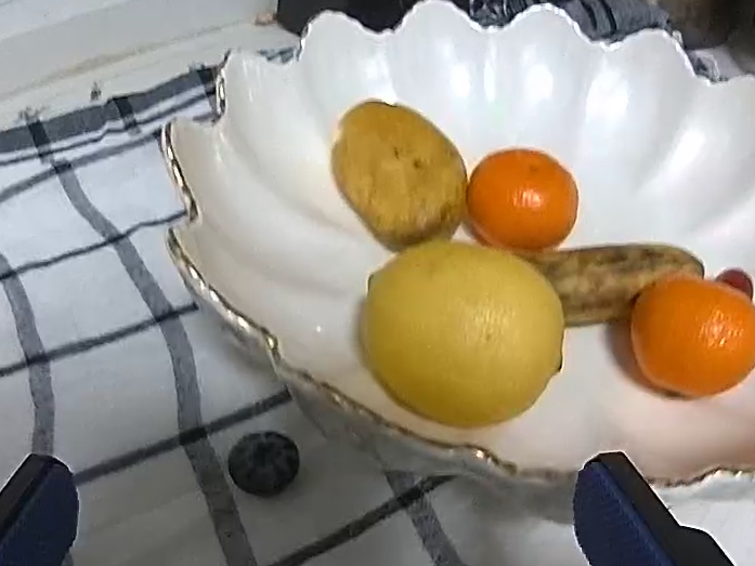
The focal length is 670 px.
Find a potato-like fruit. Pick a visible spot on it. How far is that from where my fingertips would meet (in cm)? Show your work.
Where the fingertips would meet: pixel (329, 456), depth ≈ 12.9 cm
Potato-like fruit: pixel (395, 165), depth ≈ 26.5 cm
Ahead = object depth - fingertip depth = 26.5 - 12.9 = 13.6 cm
Right of the fingertips ≈ 2.8 cm
Down from the fingertips ≈ -7.9 cm
Distance = √(ahead² + right² + down²) = √(13.6² + 2.8² + (-7.9)²) = 16.0 cm
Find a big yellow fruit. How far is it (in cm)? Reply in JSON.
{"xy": [461, 326], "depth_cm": 17.6}
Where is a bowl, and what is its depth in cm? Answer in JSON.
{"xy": [672, 155], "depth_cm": 30.1}
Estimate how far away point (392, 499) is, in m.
0.196
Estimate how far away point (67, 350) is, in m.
0.246
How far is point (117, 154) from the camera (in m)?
0.348
